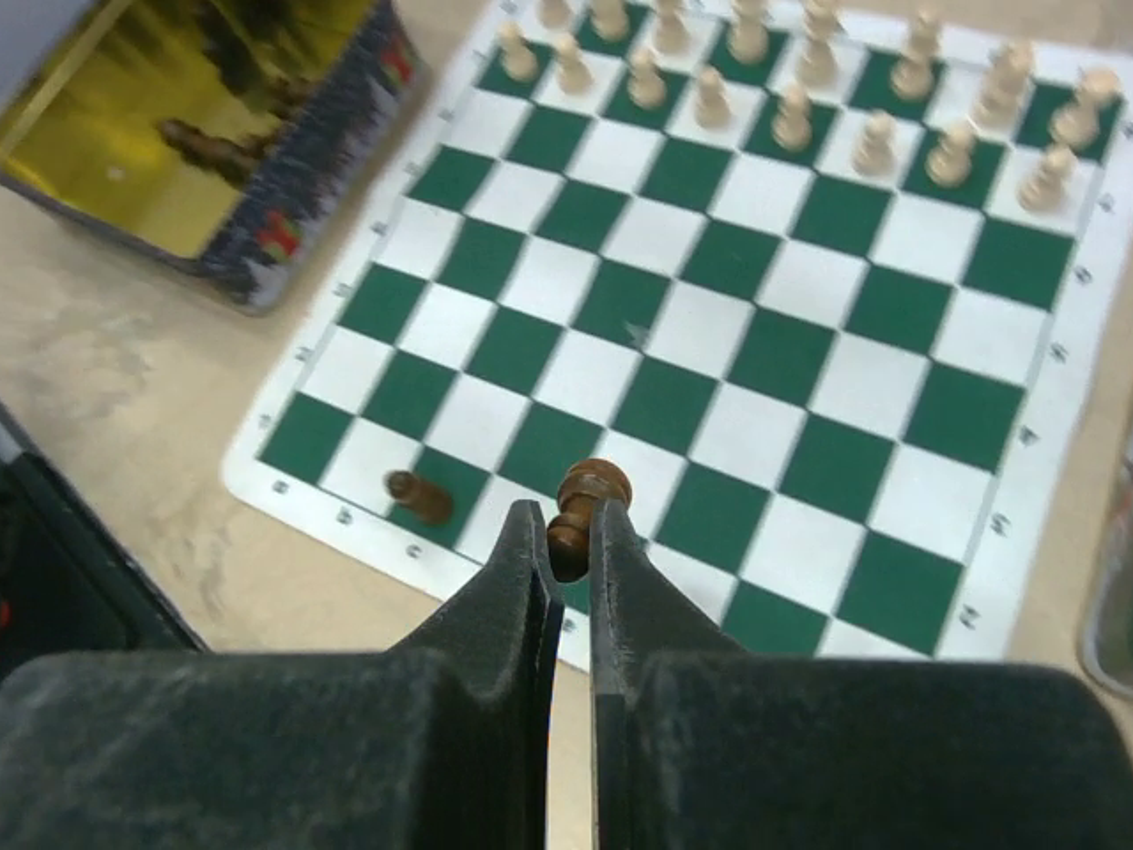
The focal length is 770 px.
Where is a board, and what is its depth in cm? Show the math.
Pixel: (634, 291)
Opposite edges: (341, 253), (1088, 377)
Size in pixels = sqrt((1088 - 341)^2 + (377 - 253)^2) = 757 px
True size ≈ 33.7 cm
Depth = focal length * true size / size in pixels = 770 * 33.7 / 757 = 34.3 cm
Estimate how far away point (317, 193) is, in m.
0.377
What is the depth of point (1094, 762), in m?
0.031
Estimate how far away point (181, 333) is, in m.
0.393
